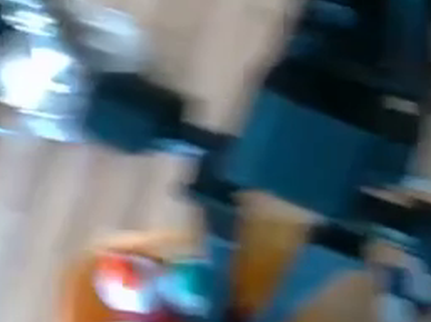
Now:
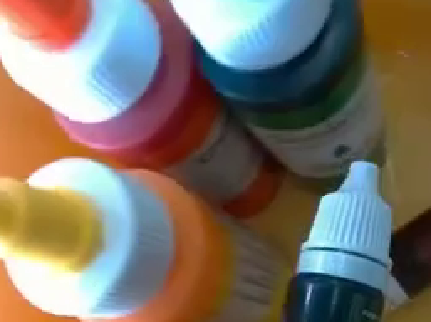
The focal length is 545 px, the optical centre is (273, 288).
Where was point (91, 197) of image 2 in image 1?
out of view
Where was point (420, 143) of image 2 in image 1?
out of view
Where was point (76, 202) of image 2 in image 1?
out of view
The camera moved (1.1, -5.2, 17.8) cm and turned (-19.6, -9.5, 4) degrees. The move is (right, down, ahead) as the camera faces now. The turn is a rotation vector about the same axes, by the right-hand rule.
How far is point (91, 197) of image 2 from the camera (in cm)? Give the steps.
Same point in image 1: out of view, so can't triangulate
Depth by eye ≈ 9.1 cm
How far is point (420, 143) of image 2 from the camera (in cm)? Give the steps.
Same point in image 1: out of view, so can't triangulate
Depth by eye ≈ 17.0 cm
